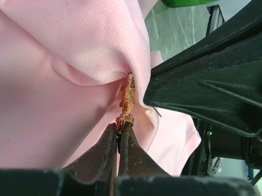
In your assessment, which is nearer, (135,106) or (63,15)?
(63,15)

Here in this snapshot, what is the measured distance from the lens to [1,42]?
139mm

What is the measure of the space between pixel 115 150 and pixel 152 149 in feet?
0.577

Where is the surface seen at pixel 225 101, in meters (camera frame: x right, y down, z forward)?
(0.056, 0.002, 0.139)

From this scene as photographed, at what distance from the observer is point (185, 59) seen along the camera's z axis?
133 mm

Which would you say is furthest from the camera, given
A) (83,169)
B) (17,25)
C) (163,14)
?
(163,14)

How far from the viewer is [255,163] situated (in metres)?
0.346

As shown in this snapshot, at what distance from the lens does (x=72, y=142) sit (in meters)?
0.179

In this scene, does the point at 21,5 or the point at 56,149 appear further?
the point at 56,149

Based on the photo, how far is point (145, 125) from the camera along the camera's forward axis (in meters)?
0.156

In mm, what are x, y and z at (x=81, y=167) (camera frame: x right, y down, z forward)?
(-17, 24, 81)

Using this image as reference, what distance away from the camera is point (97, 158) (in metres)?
0.090

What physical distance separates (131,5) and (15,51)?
3.04 inches

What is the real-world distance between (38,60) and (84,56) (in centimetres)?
4.1

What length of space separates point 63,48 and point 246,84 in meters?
0.107

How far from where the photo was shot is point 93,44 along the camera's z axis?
130 millimetres

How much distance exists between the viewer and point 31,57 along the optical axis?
0.154m

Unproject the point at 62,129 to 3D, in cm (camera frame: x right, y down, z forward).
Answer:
(-5.1, 2.3, 17.2)

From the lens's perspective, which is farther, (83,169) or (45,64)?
(45,64)

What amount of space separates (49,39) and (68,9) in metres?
0.025

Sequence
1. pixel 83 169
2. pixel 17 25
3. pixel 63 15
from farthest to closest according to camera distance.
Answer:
pixel 17 25 > pixel 63 15 > pixel 83 169

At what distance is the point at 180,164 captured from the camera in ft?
1.092

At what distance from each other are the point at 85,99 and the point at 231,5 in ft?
1.503
